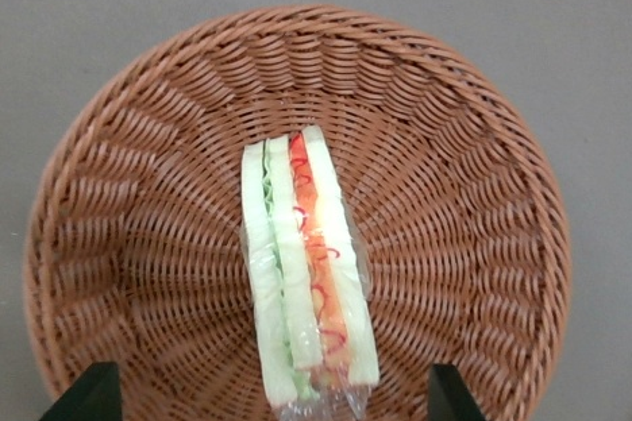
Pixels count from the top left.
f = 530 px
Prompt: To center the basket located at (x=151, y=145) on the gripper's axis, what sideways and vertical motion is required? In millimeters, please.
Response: 83 millimeters to the left and 63 millimeters up.

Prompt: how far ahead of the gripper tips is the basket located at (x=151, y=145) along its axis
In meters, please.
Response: 0.155 meters.

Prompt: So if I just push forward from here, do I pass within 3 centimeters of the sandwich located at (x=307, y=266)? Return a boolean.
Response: True

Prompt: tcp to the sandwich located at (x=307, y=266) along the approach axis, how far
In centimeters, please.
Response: 7.6 centimeters.

